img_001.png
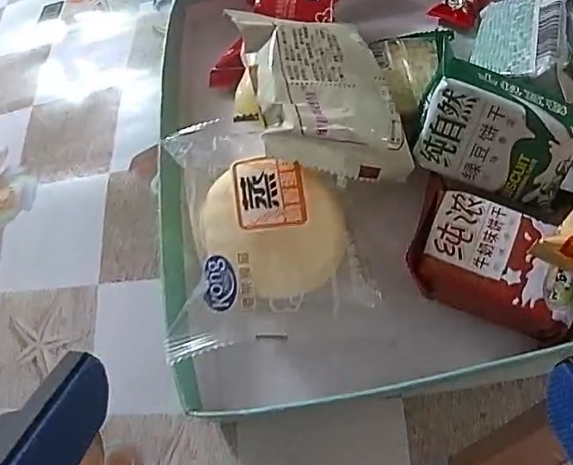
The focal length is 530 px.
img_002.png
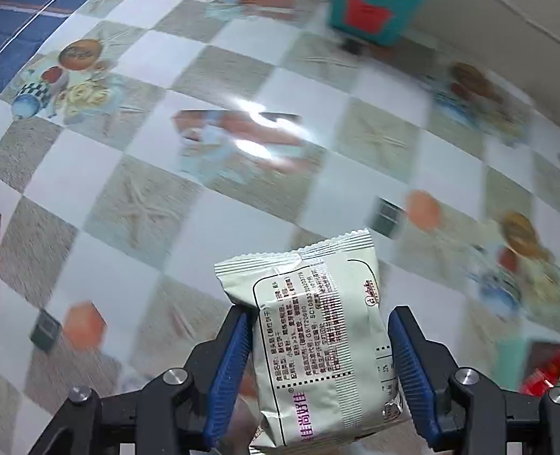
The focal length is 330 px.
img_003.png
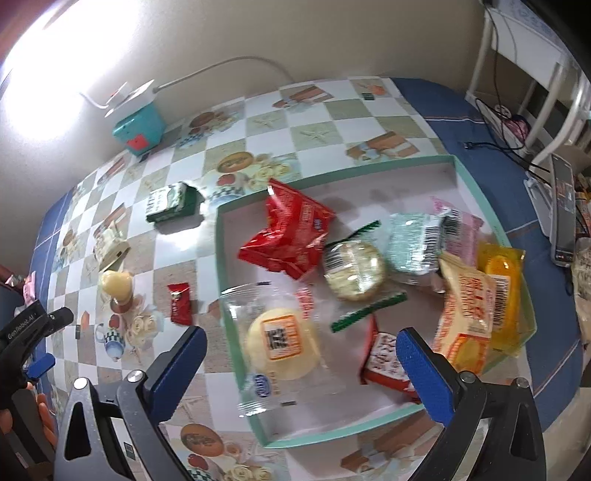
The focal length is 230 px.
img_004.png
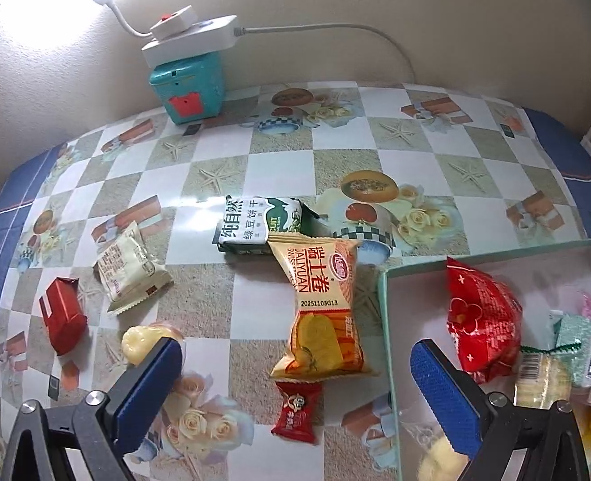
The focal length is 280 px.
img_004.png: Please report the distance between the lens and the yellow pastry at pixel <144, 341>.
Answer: 155 mm.
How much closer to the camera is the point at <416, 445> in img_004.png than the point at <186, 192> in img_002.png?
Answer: 74 mm.
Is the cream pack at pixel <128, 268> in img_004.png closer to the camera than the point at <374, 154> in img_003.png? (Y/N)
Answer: Y.
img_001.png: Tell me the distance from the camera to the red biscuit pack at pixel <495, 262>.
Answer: 183 mm.
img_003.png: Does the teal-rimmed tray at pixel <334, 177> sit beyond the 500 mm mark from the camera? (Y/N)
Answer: N.
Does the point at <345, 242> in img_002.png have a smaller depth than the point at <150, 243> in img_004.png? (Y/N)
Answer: Y.
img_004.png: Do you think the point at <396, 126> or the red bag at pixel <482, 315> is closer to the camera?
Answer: The red bag at pixel <482, 315>.
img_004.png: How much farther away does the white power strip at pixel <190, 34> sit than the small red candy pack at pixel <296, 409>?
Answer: 75 mm.
